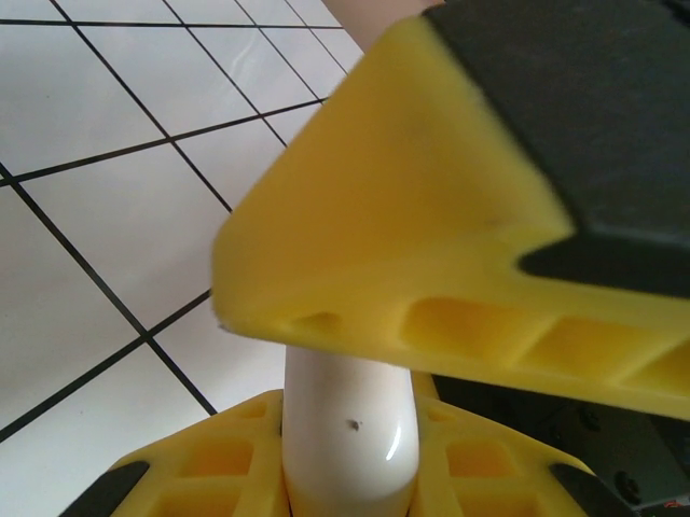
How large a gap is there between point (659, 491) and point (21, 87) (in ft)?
1.04

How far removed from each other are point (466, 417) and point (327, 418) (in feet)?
0.11

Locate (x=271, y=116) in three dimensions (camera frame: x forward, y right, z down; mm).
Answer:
(371, -63, -126)

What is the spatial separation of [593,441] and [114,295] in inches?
8.10

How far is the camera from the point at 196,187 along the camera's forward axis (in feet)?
0.91

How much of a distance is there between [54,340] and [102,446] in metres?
0.05

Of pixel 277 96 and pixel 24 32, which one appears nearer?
pixel 24 32

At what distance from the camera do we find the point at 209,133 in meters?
0.31

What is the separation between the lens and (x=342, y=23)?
596mm

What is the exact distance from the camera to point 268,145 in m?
0.35

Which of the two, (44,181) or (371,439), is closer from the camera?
(371,439)

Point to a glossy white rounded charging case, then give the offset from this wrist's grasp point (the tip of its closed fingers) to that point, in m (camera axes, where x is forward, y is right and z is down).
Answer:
[347, 415], offset (-0.033, -0.001, -0.012)

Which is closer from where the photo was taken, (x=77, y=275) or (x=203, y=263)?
(x=77, y=275)

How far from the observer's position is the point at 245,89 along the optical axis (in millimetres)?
366

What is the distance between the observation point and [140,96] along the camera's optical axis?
0.939ft

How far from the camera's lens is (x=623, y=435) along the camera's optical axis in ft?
0.30

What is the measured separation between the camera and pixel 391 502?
2.38 inches

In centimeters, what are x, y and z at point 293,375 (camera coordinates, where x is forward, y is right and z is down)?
(6.8, -0.8, 1.8)
